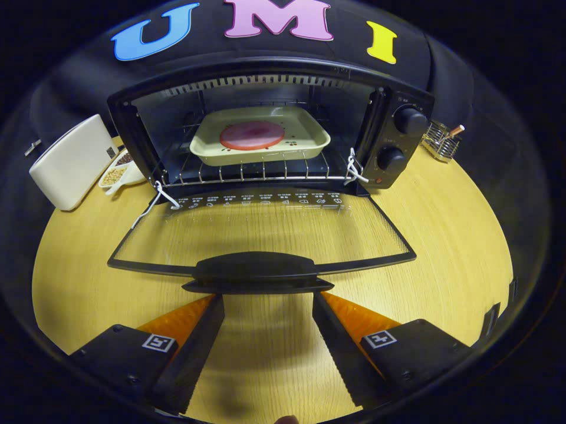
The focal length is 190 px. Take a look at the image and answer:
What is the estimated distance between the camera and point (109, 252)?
202 millimetres

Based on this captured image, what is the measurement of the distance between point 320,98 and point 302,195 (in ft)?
0.778

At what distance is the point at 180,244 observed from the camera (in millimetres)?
220

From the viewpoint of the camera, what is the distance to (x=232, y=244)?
0.223 m

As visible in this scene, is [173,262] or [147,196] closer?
[173,262]

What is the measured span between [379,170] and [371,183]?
30mm

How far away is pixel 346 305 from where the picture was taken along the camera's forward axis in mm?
114

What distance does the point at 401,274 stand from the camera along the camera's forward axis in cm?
19.7

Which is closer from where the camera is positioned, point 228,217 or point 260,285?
point 260,285

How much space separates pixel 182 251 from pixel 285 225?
136mm

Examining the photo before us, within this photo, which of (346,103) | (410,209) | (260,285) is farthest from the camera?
(410,209)

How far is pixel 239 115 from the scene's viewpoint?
23.8cm

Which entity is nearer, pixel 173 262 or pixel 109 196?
pixel 173 262

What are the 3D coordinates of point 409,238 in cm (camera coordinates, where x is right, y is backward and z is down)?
(18.1, -23.0, 4.1)

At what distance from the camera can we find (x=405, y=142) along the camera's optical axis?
19.1 centimetres

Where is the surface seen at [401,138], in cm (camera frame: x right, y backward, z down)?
(14.6, -18.6, -10.3)

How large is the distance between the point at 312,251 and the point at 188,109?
32.6cm

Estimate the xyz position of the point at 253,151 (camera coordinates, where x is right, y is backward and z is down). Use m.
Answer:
(-0.028, -0.184, -0.070)

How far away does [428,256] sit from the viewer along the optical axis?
20.8cm

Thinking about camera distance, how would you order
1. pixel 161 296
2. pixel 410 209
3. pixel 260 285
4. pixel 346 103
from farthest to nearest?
1. pixel 410 209
2. pixel 346 103
3. pixel 161 296
4. pixel 260 285

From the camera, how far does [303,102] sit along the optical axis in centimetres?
34.2

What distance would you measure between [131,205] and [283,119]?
29.6 cm

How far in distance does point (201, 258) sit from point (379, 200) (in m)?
0.270
